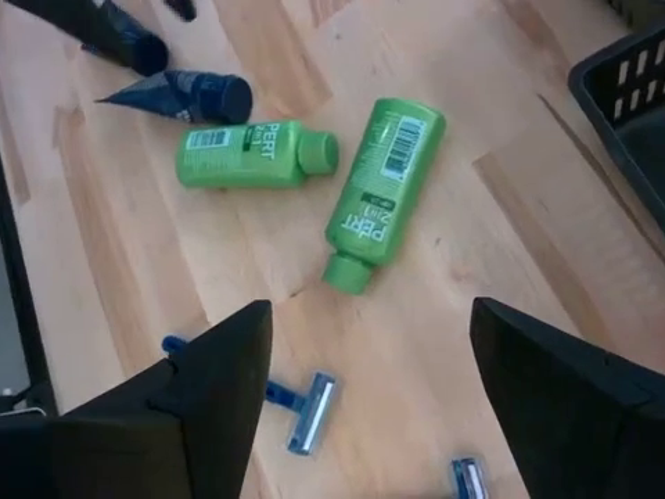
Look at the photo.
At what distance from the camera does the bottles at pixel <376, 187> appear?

0.217 m.

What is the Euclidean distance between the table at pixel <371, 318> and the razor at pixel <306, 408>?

0.056 m.

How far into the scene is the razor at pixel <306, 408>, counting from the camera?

0.228 m.

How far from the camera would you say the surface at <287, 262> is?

0.261 m.

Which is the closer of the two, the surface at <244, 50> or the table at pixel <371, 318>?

The table at pixel <371, 318>.

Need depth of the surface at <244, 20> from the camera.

0.302 m.

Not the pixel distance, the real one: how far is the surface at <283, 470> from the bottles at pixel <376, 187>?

0.158 m.

